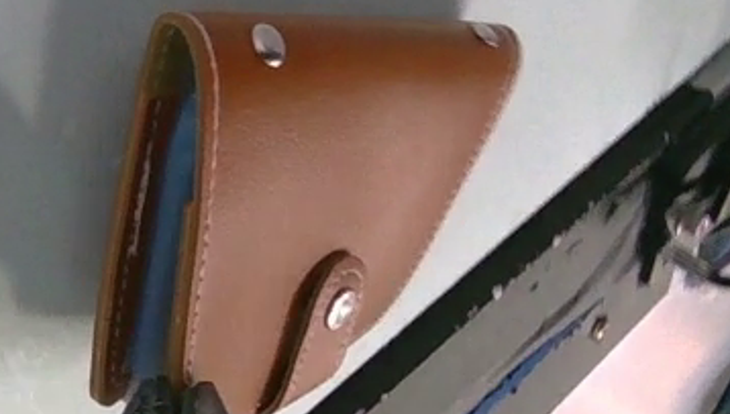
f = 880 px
Point column 115, row 60 sits 13.8 centimetres from the camera.
The picture puts point column 686, row 98 at a depth of 35.6 centimetres.
Measured point to point, point column 451, row 282 and point column 115, row 60 are 15.9 centimetres apart.
Of point column 300, row 204 and point column 722, row 92, the camera is farther from point column 722, row 92.
Measured point to point, point column 686, row 98 and point column 300, row 204 are 24.0 centimetres apart.
Of the two, point column 329, row 151 and point column 688, row 272, the farther is point column 688, row 272.
